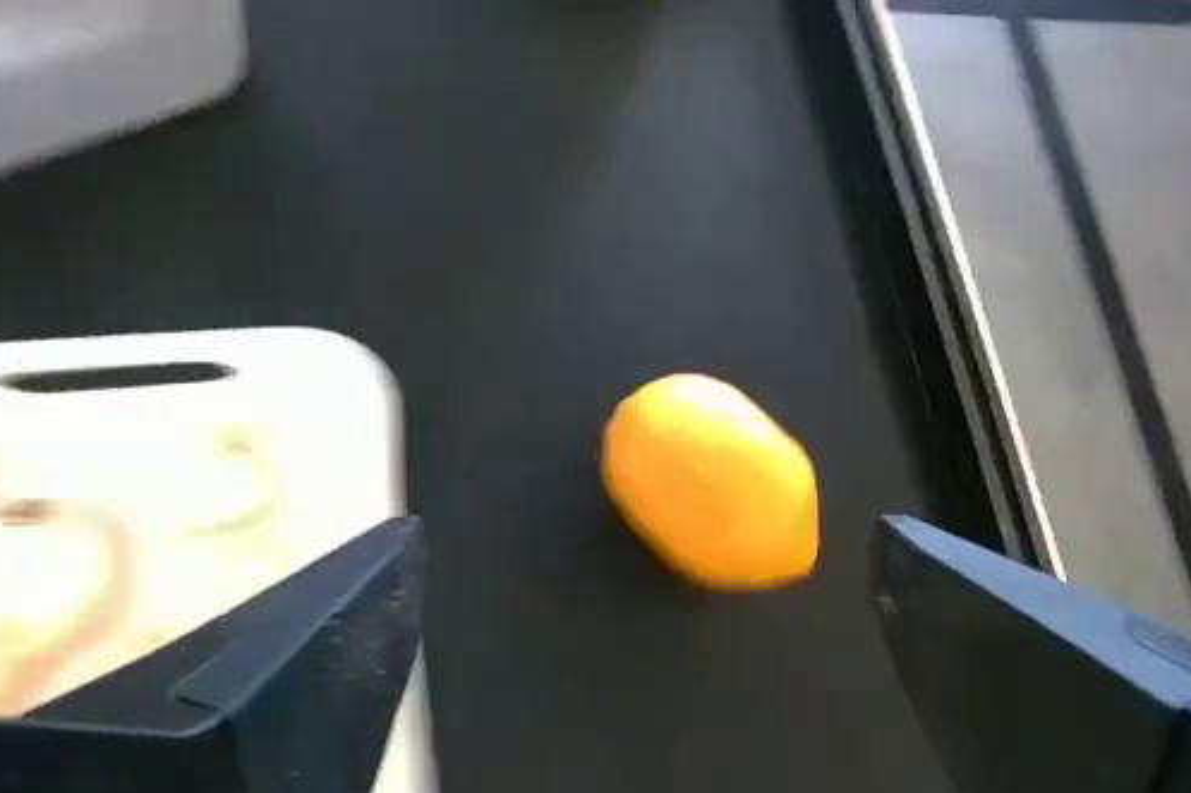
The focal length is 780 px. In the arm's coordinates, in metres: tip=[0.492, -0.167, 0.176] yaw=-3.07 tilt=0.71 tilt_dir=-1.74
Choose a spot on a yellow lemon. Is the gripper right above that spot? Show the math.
Yellow lemon: pixel (705, 465)
Where the gripper would land: (524, 643)
Gap right in the image ≈ 0.045 m
Gap up in the image ≈ 0.049 m
Image right, in the arm's axes = (cos(yaw), sin(yaw)) = (cos(-3.07), sin(-3.07)) = (-0.997, -0.072)
Image up, in the arm's axes = (-sin(yaw), cos(yaw)) = (0.072, -0.997)
Move = gap right × image right + gap up × image up = 0.045 × (-0.997, -0.072) + 0.049 × (0.072, -0.997) = (-0.041, -0.052) m
Target = tip + move = (0.492, -0.167) + (-0.041, -0.052) = (0.451, -0.219) m
Distance to move = √((-0.041)² + (-0.052)²) = 0.066 m
Lined up (within 0.02 m)? 0.066 ≥ 0.02, so no
